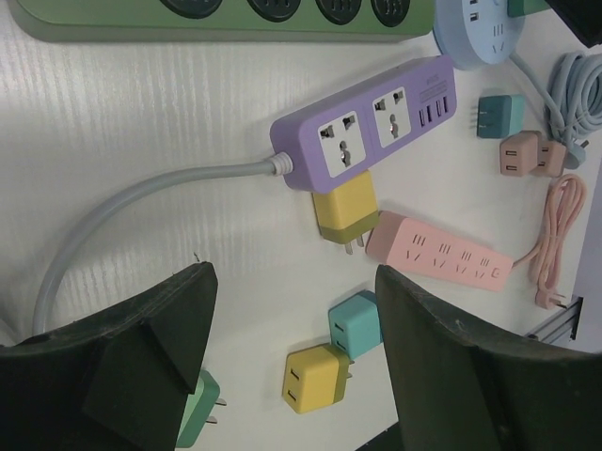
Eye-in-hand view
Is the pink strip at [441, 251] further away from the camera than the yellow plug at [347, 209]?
Yes
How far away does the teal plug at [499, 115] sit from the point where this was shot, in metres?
0.359 m
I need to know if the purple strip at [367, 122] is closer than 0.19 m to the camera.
No
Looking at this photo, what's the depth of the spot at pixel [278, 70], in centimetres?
23.0 cm
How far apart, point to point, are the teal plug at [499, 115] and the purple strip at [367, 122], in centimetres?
19.3 cm
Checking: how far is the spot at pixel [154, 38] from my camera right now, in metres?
0.176 m
